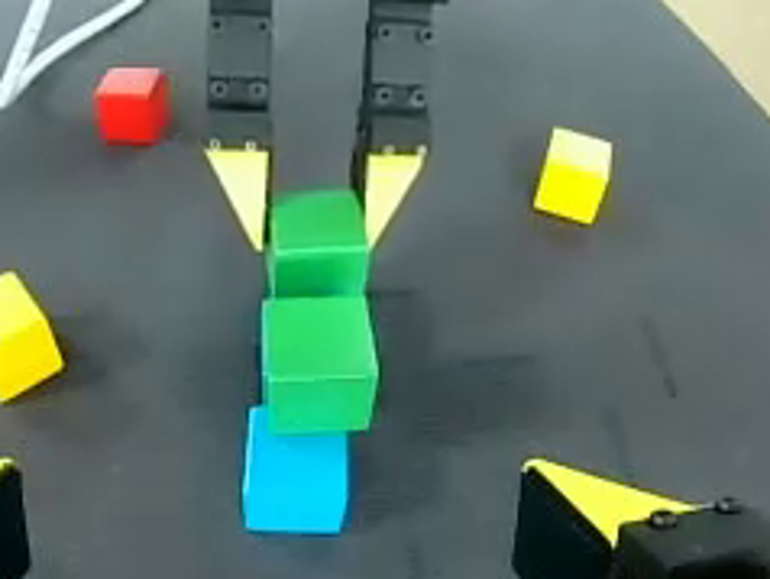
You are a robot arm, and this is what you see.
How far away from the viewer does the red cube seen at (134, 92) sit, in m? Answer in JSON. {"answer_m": 0.338}
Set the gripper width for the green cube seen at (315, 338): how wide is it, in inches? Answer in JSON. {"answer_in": 1.2}
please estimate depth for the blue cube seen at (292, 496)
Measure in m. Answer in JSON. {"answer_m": 0.187}
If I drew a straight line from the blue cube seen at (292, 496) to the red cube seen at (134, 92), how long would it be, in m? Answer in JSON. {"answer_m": 0.226}
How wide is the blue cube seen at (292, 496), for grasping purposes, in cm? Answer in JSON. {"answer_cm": 2.9}
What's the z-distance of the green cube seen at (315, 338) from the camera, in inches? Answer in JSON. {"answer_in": 7.3}
